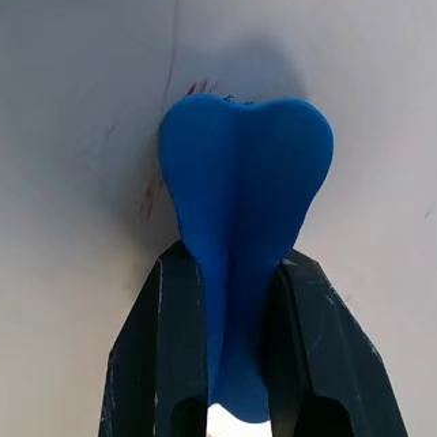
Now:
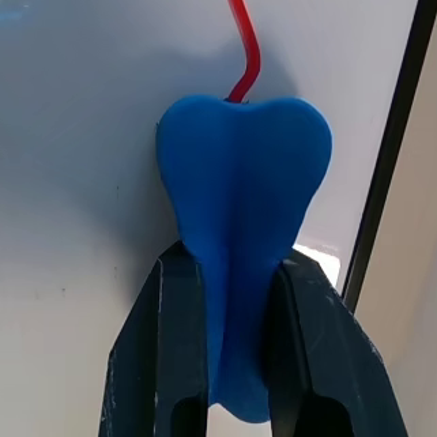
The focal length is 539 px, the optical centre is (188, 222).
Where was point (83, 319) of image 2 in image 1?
hidden
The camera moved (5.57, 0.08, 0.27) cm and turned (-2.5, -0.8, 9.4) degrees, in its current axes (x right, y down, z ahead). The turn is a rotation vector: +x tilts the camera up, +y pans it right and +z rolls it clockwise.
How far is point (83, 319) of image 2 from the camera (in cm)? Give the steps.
Same point in image 1: hidden, so can't triangulate
Estimated depth ~ 13.8 cm
